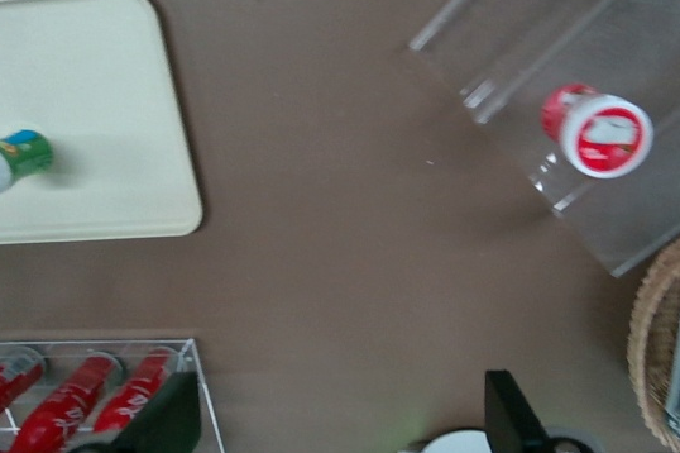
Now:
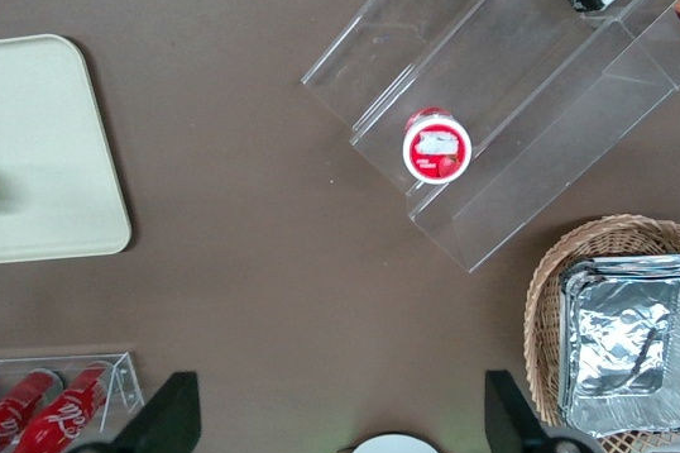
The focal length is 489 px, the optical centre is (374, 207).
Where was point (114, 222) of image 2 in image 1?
[183, 200]
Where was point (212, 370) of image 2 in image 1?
[282, 359]
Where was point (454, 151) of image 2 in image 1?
[631, 140]
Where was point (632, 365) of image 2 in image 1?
out of view
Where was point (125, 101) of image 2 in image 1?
[201, 66]
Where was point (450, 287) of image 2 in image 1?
[550, 281]
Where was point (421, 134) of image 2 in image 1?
[593, 120]
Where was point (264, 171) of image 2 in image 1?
[355, 149]
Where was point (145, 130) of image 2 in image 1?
[223, 100]
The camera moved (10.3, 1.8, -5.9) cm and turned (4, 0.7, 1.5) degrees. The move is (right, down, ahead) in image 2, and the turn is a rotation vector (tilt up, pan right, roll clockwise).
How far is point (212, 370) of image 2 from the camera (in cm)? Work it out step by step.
In image 1: (282, 359)
Lens distortion: small
Corrected for the turn = (282, 359) rotated by (-4, -0.7, -1.5) degrees = (278, 400)
Disparity in x = 278 - 212 = 66 px
Pixels from centre = 278 - 374 = -96 px
Depth = (focal length * move right - pixels from centre * move ahead) / disparity = (489 * 10.3 - (-96) * (-5.9)) / 66 = (5036.7 - 566.4) / 66 = 4470.3 / 66 = 67.7 cm
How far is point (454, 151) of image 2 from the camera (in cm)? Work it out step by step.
In image 1: (631, 140)
Lens distortion: small
Corrected for the turn = (631, 140) rotated by (-4, -0.7, -1.5) degrees = (620, 168)
Disparity in x = 620 - 454 = 166 px
Pixels from centre = 620 - 374 = 246 px
Depth = (focal length * move right - pixels from centre * move ahead) / disparity = (489 * 10.3 - 246 * (-5.9)) / 166 = (5036.7 - (-1451.4)) / 166 = 6488.1 / 166 = 39.1 cm
